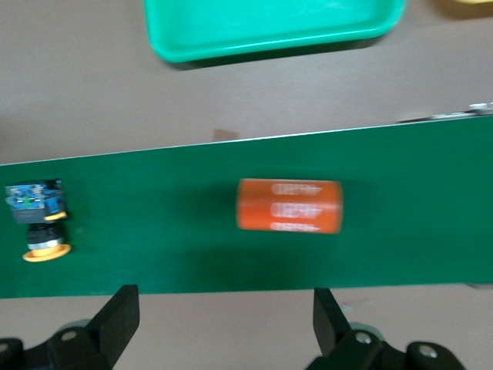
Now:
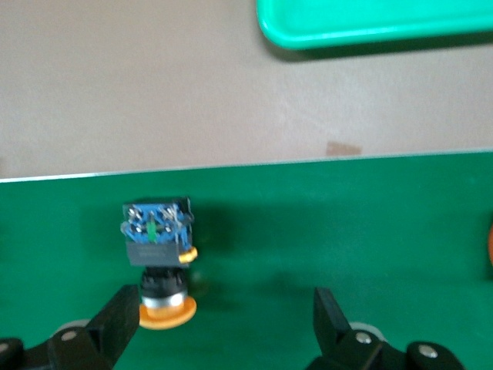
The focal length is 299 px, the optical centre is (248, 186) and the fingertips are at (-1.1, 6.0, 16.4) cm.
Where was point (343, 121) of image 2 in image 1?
[223, 113]
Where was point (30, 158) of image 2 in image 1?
out of view
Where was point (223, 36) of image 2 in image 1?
[130, 52]
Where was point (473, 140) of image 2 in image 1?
[326, 124]
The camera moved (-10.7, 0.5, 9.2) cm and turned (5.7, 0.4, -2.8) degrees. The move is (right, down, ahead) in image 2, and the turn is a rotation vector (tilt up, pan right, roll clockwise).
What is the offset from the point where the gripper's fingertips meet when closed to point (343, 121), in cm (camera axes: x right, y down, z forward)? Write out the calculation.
Same point in image 1: (223, 113)
Lens distortion: small
With the camera's turn undone = (223, 113) rotated by (-5.7, -0.4, 2.8) degrees = (224, 143)
Disparity in x = 224 - 343 = -119 px
Pixels from centre = 224 - 248 = -24 px
Depth = (focal length × move right - pixels from centre × move ahead) / disparity = (299 × (-10.7) - (-24) × 9.2) / (-119) = (-3199.3 - (-220.8)) / (-119) = -2978.5 / (-119) = 25.0 cm
Right of the camera = (x - centre x) × depth / focal length = (343 - 248) × 25.0 / 299 = 7.9 cm
Down from the camera = (y - centre y) × depth / focal length = (121 - 186) × 25.0 / 299 = -5.4 cm
Offset = (right, down, depth) - fingertips = (7.9, -5.4, 25.0) - (-1.1, 6.0, 16.4) = (9.0, -11.4, 8.6) cm
Between the fingers? no
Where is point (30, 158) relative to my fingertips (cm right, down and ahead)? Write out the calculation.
Same point in image 1: out of view, so can't triangulate
Depth by eye ≈ 28.9 cm
Right of the camera ≈ -21.4 cm
Down from the camera ≈ -2.7 cm
Offset = (right, down, depth) - fingertips = (-21.4, -2.7, 28.9) - (-1.1, 6.0, 16.4) = (-20.3, -8.7, 12.5) cm
Between the fingers? no
